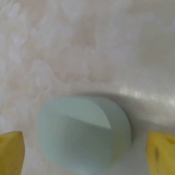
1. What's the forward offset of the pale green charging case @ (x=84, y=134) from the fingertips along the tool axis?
About 12 mm along the axis.
